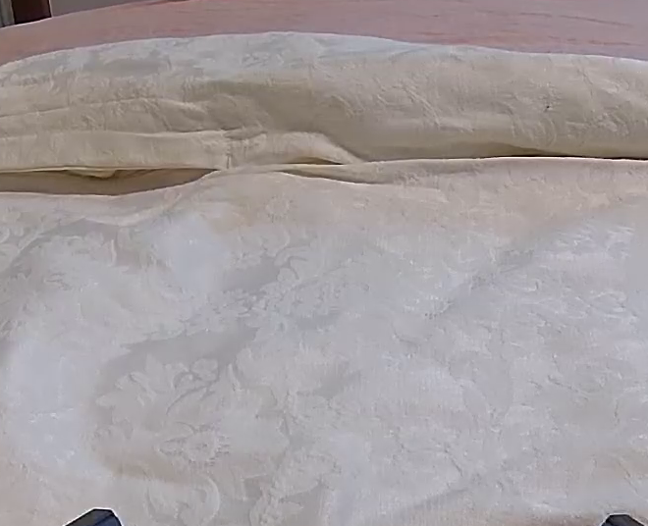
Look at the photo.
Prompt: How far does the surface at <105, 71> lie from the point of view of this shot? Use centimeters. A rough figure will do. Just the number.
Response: 32

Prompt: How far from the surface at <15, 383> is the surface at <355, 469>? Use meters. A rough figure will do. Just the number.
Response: 0.10

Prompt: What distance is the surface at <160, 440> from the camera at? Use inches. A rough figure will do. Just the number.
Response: 7

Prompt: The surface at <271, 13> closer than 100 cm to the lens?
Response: Yes.

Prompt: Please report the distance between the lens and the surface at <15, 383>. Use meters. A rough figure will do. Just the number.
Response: 0.19

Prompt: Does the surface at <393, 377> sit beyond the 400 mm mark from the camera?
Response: No.

